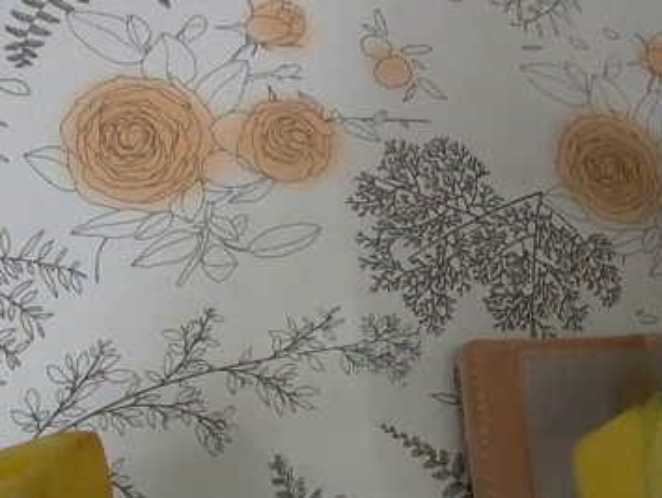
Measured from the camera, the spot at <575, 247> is 219 mm away.
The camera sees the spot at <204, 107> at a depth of 208 mm.
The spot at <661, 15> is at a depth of 258 mm.
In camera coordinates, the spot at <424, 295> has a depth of 204 mm.
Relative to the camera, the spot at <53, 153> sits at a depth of 194 mm.
